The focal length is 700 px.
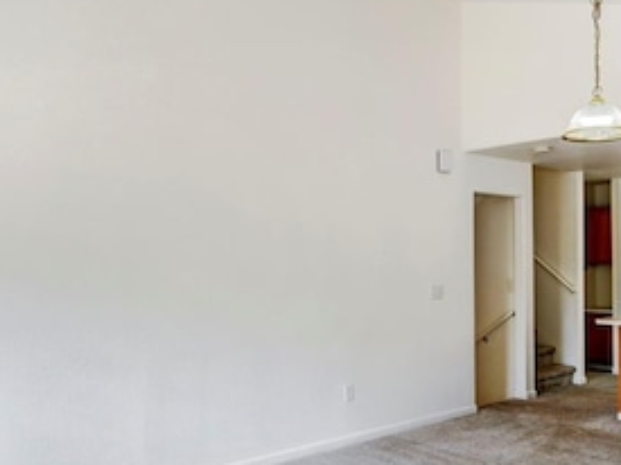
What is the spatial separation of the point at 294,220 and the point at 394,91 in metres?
1.51

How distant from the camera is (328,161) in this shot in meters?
5.23

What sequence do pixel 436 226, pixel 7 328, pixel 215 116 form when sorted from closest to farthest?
1. pixel 7 328
2. pixel 215 116
3. pixel 436 226

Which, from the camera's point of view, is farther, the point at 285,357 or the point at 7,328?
the point at 285,357

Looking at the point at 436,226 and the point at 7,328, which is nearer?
the point at 7,328

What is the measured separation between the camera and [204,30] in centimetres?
459

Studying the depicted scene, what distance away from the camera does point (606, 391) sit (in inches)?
286

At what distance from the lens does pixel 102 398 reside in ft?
13.2

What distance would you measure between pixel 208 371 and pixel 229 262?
715 millimetres

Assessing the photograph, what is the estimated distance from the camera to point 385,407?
5561mm

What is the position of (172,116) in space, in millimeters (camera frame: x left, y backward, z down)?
(843, -4407, -708)

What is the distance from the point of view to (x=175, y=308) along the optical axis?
14.3ft

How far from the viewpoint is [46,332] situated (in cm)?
385

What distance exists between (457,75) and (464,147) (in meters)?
0.64

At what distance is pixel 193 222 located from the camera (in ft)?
14.6

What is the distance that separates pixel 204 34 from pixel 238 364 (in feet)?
7.05

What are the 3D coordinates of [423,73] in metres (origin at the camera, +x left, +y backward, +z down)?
(-0.96, -5.96, -1.33)

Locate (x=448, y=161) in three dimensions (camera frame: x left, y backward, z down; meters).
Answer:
(-1.21, -6.13, -0.61)

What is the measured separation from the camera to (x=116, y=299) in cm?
411

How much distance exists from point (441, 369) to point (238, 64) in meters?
3.11

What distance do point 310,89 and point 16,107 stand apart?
6.81ft

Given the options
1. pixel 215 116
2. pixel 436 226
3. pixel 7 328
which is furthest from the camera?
pixel 436 226
